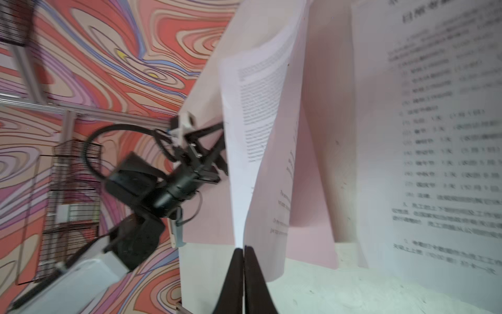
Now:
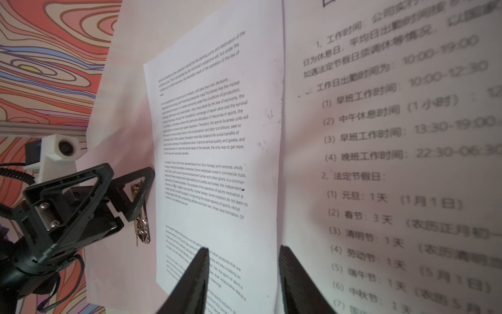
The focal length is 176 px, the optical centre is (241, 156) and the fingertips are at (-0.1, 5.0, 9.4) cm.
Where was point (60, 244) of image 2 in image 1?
[205, 166]
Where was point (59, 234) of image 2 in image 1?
[203, 160]
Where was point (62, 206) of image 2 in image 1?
[201, 146]
